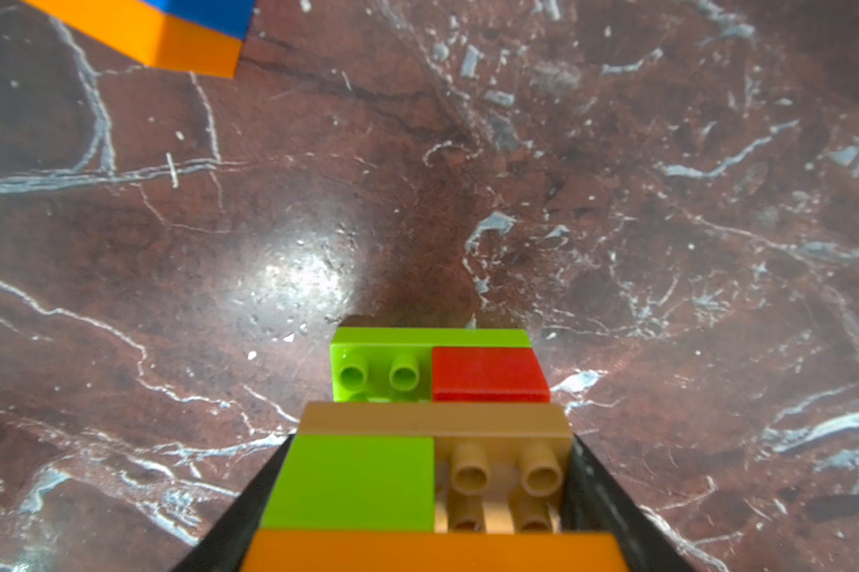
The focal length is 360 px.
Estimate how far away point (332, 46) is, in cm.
9.5
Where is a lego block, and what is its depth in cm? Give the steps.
Position in the image: (349, 481)
Edges: (277, 480), (434, 483)
Size in the image = sqrt((434 - 277)^2 + (483 - 480)^2) = 157 px
Real size: about 3.2 cm
Depth = focal length * real size / size in the image = 360 * 3.2 / 157 = 7.3 cm
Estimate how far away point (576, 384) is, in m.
0.129
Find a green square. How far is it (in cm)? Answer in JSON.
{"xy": [385, 356], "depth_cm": 11.2}
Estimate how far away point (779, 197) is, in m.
0.108
